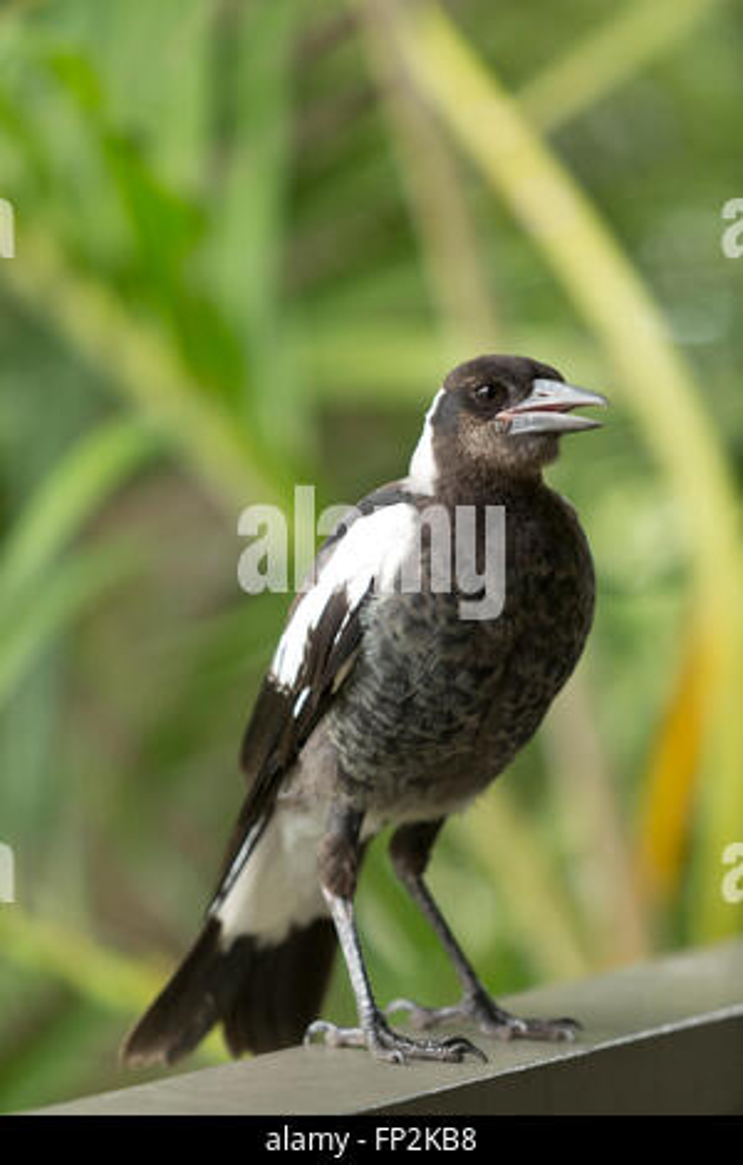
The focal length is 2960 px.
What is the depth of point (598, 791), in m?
1.553
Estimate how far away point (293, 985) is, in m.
1.216
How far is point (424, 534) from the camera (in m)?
1.093
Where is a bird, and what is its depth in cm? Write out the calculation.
Location: (395, 727)
Edge pixels: (261, 1049), (538, 365)
Size in pixels = √((538 − 261)² + (1049 − 365)²) = 738 px
Actual size ≈ 28.0 cm
Distance = focal length × actual size / size in pixels = 2960 × 28.0 / 738 = 112.3 cm
